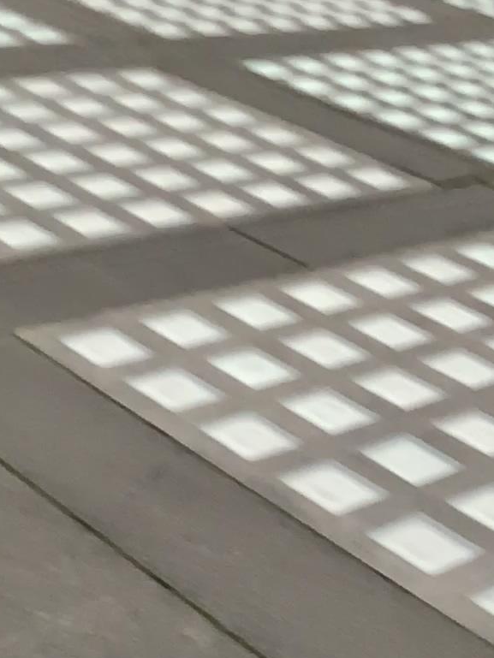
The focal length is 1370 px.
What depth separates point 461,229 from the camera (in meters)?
4.85

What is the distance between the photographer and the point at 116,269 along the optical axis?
13.3ft

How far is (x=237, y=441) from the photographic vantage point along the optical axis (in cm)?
317

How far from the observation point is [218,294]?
397 centimetres

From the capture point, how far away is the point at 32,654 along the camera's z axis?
2.32 metres

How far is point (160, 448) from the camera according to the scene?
10.1 ft

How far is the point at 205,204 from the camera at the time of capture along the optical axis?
4688mm

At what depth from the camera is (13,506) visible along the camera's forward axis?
277cm
